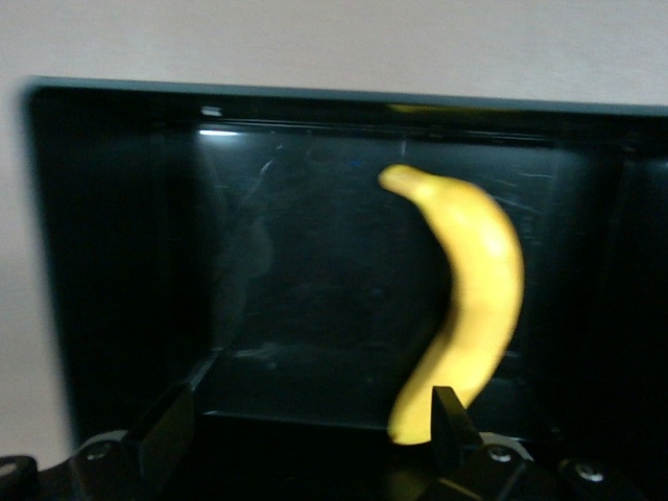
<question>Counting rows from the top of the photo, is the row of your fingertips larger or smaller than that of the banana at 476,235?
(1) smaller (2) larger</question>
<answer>(2) larger</answer>
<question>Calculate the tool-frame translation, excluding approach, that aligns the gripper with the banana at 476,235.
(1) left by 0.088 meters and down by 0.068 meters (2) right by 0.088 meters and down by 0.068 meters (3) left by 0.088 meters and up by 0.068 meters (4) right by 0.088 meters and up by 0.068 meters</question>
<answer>(4) right by 0.088 meters and up by 0.068 meters</answer>
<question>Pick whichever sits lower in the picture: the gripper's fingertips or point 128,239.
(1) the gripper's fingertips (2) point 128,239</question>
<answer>(1) the gripper's fingertips</answer>
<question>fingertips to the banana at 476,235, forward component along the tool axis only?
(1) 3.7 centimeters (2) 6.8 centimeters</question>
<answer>(2) 6.8 centimeters</answer>
